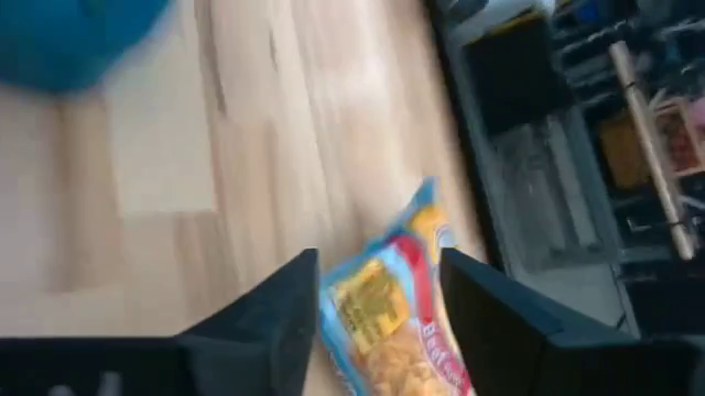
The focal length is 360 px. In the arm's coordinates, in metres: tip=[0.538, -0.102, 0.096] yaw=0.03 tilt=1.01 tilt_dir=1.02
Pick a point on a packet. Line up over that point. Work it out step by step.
Packet: at (397, 308)
Spot straight below the gripper: (249, 296)
Error right in the picture ≈ 0.063 m
Error up in the picture ≈ -0.004 m
Picture right, in the arm's axes = (cos(yaw), sin(yaw)) = (cos(0.03), sin(0.03)) = (1.000, 0.030)
Picture up, in the arm's axes = (-sin(yaw), cos(yaw)) = (-0.030, 1.000)
Move = error right × picture right + error up × picture up = 0.063 × (1.000, 0.030) + (-0.004) × (-0.030, 1.000) = (0.063, -0.002) m
New position = tip + move = (0.538, -0.102) + (0.063, -0.002) = (0.601, -0.104) m
Distance to move = √(0.063² + (-0.002)²) = 0.063 m
Lined up already (within 0.02 m)? 0.063 ≥ 0.02, so no
